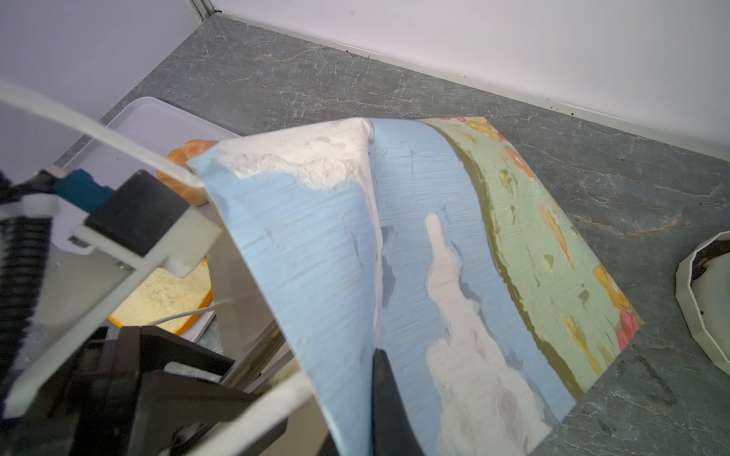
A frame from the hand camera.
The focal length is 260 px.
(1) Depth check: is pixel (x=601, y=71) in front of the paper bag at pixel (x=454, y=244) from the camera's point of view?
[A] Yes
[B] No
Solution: B
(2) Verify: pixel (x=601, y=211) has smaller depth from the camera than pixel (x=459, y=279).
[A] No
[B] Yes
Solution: A
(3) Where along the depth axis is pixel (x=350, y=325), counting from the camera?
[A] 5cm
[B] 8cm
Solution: B
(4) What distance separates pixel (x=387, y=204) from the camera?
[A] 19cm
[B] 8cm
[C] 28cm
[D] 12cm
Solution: D
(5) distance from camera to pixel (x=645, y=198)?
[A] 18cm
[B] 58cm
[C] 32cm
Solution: C
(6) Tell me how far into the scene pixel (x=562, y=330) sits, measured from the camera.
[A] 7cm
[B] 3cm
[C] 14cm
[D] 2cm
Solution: C
